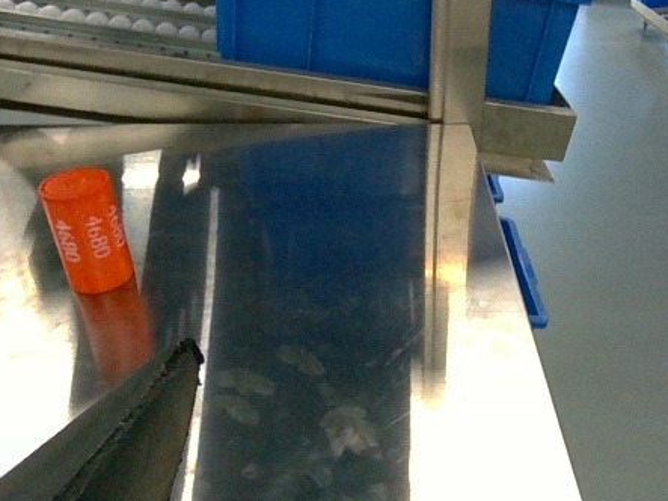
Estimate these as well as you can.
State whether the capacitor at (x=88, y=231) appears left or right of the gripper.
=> Left
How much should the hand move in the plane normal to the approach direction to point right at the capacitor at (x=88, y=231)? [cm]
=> 22.0 cm to the left and 14.8 cm down
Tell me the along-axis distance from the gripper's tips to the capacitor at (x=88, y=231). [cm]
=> 28.0 cm
